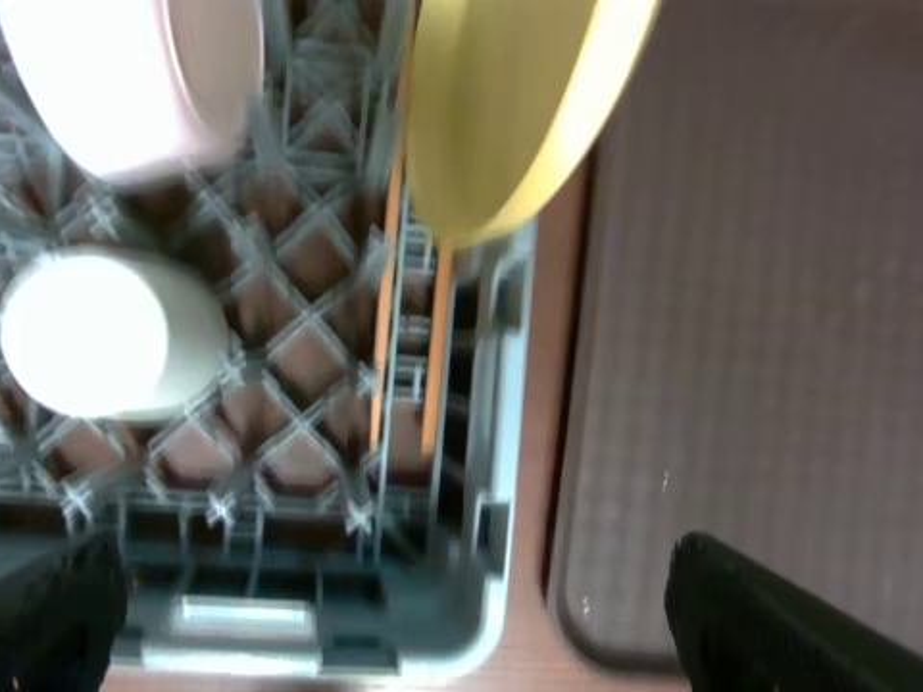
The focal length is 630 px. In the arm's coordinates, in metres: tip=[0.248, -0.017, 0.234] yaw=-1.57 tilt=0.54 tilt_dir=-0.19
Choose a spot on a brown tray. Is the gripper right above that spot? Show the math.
Brown tray: at (783, 414)
Going straight down, the gripper lands at: (334, 442)
Error right in the picture ≈ 0.260 m
Error up in the picture ≈ 0.017 m
Picture right, in the arm's axes = (cos(yaw), sin(yaw)) = (cos(-1.57), sin(-1.57)) = (0.001, -1.000)
Picture up, in the arm's axes = (-sin(yaw), cos(yaw)) = (1.000, 0.001)
Move = error right · picture right + error up · picture up = 0.260 · (0.001, -1.000) + 0.017 · (1.000, 0.001) = (0.017, -0.260) m
Target = tip + move = (0.248, -0.017) + (0.017, -0.260) = (0.265, -0.277) m
Length of the move = √(0.017² + (-0.260)²) = 0.261 m
Lined up (within 0.02 m)? 0.261 ≥ 0.02, so no
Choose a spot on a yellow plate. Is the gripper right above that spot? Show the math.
Yellow plate: at (523, 60)
Going straight down, the gripper lands at: (334, 442)
Error right in the picture ≈ 0.066 m
Error up in the picture ≈ 0.155 m
Picture right, in the arm's axes = (cos(yaw), sin(yaw)) = (cos(-1.57), sin(-1.57)) = (0.001, -1.000)
Picture up, in the arm's axes = (-sin(yaw), cos(yaw)) = (1.000, 0.001)
Move = error right · picture right + error up · picture up = 0.066 · (0.001, -1.000) + 0.155 · (1.000, 0.001) = (0.155, -0.066) m
Target = tip + move = (0.248, -0.017) + (0.155, -0.066) = (0.403, -0.083) m
Length of the move = √(0.155² + (-0.066)²) = 0.168 m
Lined up (within 0.02 m)? 0.168 ≥ 0.02, so no
